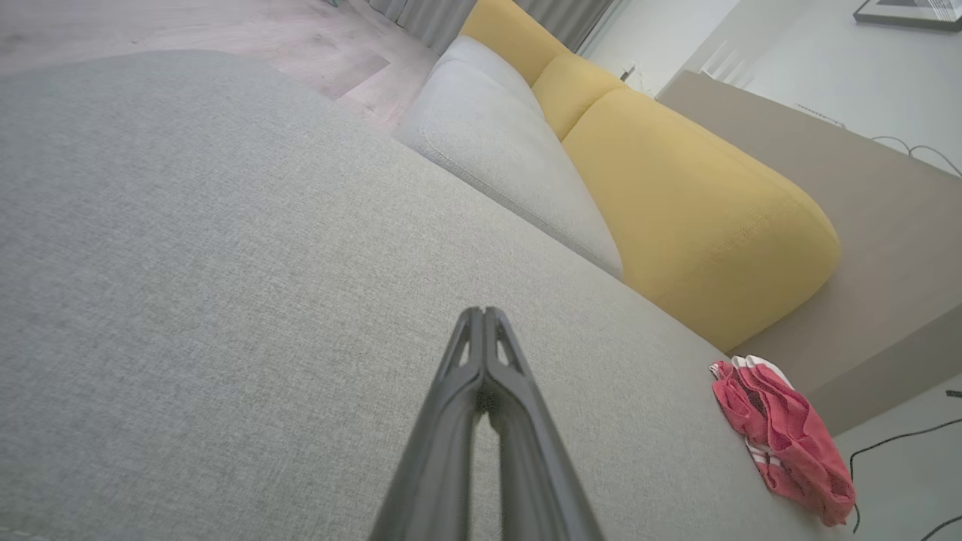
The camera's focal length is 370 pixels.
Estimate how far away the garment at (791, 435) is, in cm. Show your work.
Real size ≈ 8.8 cm
Opposite edges: (753, 459), (821, 418)
Apparent size = √((821 - 753)² + (459 - 418)²) = 79 px
Distance = focal length · real size / apparent size = 370 · 8.8 / 79 = 41.2 cm
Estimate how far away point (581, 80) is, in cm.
178.2
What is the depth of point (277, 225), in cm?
24.4
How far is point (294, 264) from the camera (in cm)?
23.2
